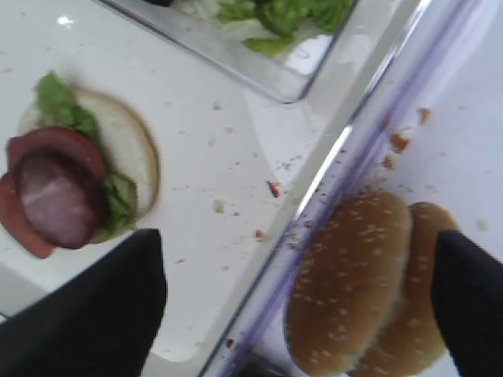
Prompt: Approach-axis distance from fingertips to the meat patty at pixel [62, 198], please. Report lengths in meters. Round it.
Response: Still 0.12 meters.

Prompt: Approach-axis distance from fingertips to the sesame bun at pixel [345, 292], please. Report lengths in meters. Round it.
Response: Still 0.05 meters.

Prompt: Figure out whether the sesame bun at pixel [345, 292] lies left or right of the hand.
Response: From what I can see, right.

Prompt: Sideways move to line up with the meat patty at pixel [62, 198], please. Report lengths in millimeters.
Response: Close to 125 millimeters left.

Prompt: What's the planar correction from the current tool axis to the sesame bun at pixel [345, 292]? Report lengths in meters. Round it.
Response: Move the gripper 0.02 meters right and 0.05 meters down.

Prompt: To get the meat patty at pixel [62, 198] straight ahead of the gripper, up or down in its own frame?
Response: To aim directly at the meat patty at pixel [62, 198], the end effector must shift, in its own frame, down.

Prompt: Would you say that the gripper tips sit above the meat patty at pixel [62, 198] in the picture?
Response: No.

